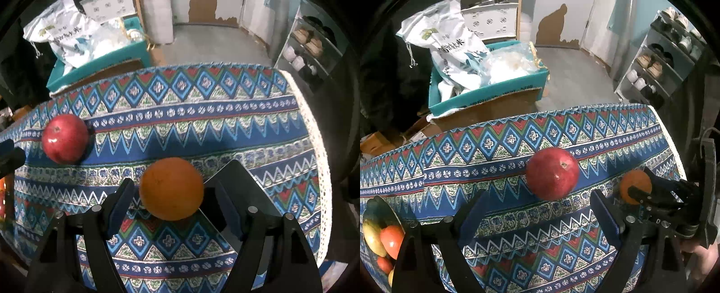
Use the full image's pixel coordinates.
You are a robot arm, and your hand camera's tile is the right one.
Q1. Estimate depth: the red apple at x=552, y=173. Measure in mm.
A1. about 152mm

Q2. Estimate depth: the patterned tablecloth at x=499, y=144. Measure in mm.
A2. about 210mm

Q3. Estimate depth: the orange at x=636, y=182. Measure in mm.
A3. about 183mm

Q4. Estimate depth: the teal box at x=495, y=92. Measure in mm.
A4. about 327mm

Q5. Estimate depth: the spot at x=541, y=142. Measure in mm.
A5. about 224mm

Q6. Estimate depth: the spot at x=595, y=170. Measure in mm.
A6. about 233mm

